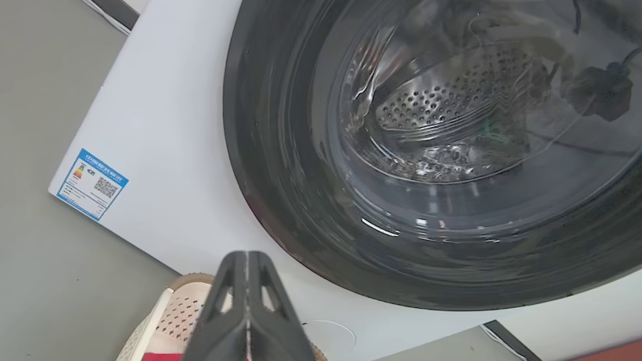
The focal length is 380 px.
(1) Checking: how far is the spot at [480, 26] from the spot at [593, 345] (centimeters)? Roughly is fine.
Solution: About 132 cm
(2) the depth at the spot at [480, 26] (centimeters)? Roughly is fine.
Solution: About 38 cm
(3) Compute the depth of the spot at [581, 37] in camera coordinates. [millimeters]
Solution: About 375 mm
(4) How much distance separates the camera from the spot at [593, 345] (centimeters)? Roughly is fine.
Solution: About 129 cm
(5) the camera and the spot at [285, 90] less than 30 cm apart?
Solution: Nope
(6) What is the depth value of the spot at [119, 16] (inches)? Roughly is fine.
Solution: About 35 in
